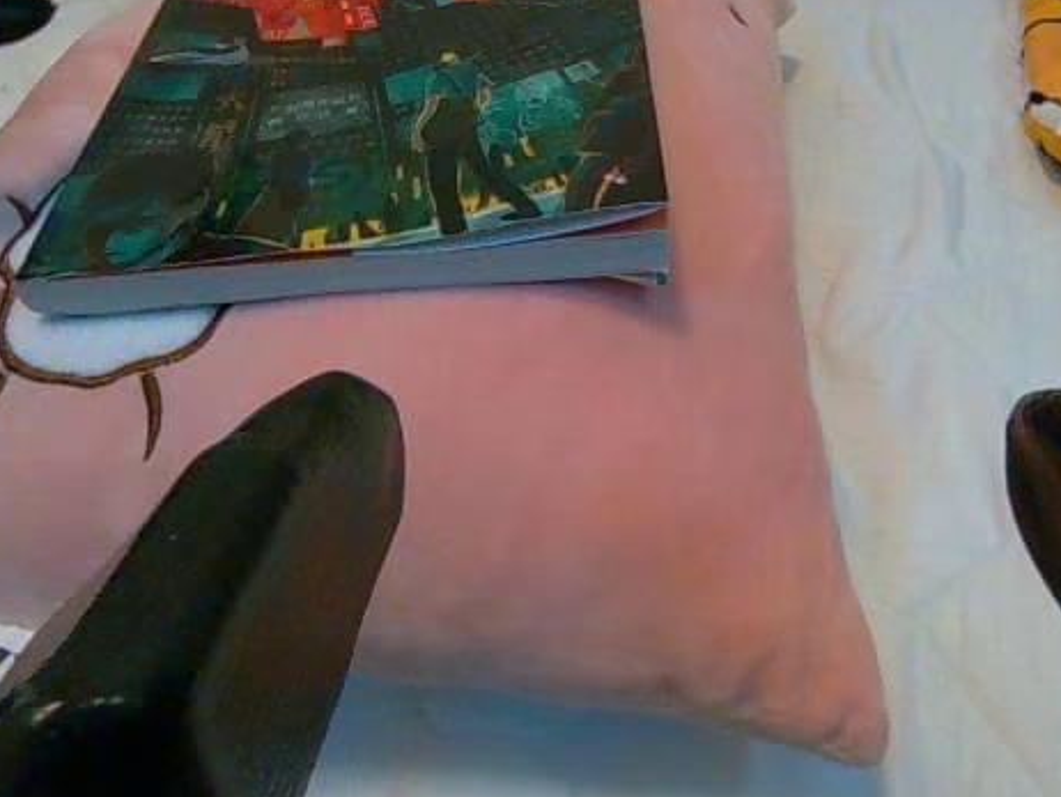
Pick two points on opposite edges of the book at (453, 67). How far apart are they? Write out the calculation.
True span ≈ 14.6 cm
Opposite edges: (120, 87), (645, 57)
Apparent span = √((645 - 120)² + (87 - 57)²) = 526 px
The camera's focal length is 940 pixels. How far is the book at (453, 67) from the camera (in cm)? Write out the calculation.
Depth = focal length · true span / apparent span = 940 · 14.6 / 526 = 26.1 cm
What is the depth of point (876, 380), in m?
0.337
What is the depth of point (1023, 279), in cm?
37.0
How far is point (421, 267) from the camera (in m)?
0.204
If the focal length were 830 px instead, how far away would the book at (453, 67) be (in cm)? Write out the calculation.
Depth = focal length · true span / apparent span = 830 · 14.6 / 526 = 23.0 cm
